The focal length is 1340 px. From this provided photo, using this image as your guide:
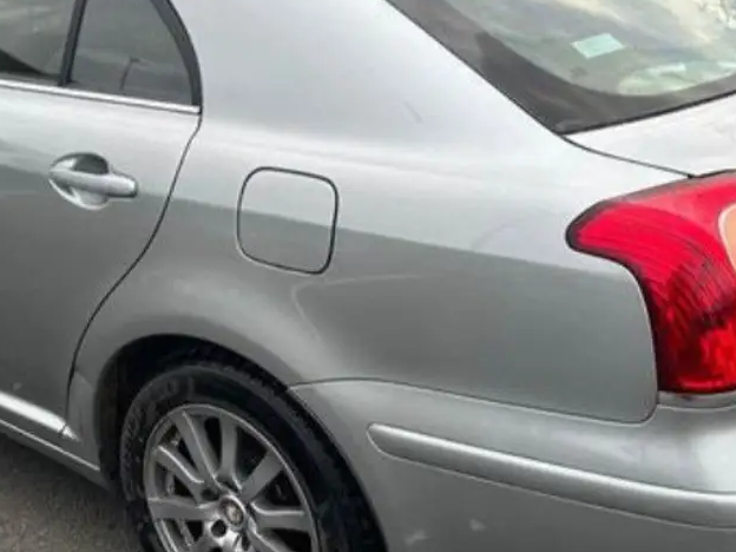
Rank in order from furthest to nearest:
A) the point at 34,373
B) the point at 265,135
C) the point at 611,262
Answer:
the point at 34,373 → the point at 265,135 → the point at 611,262

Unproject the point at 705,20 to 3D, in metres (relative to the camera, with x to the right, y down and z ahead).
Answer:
(0.68, -0.52, 2.76)

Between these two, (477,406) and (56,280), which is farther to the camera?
(56,280)

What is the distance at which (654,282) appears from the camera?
6.83ft

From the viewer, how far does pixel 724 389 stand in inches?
82.9

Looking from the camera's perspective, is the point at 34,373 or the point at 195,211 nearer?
the point at 195,211

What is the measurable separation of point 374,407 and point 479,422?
21 cm

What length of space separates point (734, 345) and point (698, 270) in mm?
131

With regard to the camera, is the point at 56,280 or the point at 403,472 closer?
the point at 403,472

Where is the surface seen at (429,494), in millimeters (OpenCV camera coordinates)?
(107, 382, 2344)

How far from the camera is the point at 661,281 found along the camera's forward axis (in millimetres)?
2079

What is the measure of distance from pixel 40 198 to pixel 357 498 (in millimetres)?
934

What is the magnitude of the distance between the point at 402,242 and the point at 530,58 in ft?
1.44

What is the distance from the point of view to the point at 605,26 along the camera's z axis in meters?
2.62

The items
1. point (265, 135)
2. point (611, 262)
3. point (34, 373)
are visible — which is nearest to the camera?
point (611, 262)

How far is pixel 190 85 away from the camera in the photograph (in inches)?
103

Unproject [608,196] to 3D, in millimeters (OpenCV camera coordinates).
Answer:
(377, -125, 2139)

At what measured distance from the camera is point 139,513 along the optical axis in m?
2.93

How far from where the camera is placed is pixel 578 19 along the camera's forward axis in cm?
261

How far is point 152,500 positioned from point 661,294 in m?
1.30

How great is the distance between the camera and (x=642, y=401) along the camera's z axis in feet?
6.97

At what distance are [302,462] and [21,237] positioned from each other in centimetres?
83

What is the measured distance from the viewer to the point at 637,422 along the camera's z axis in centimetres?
214
